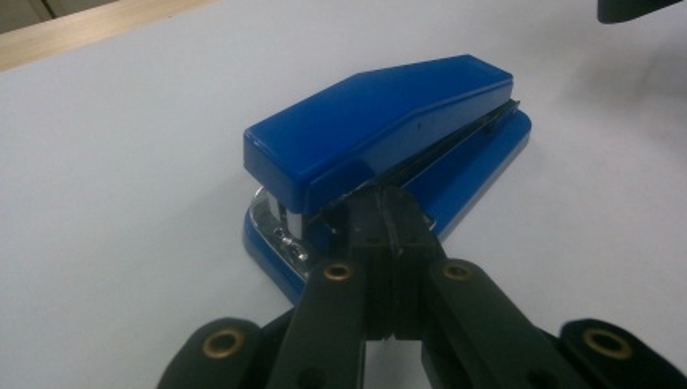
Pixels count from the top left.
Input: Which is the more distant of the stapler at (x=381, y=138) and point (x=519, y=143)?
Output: point (x=519, y=143)
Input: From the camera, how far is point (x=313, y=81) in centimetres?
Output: 19.3
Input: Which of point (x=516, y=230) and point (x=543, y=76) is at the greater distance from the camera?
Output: point (x=543, y=76)
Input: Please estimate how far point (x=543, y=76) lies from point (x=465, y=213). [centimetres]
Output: 11.9
